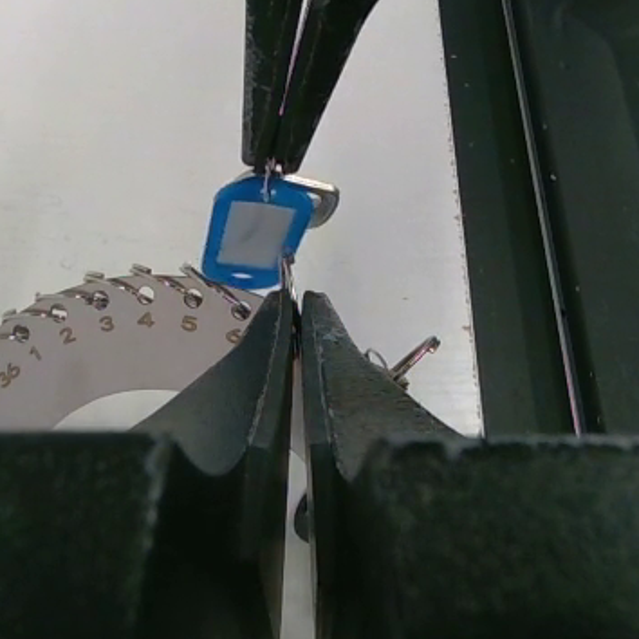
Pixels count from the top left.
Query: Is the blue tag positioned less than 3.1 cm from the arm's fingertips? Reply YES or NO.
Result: YES.
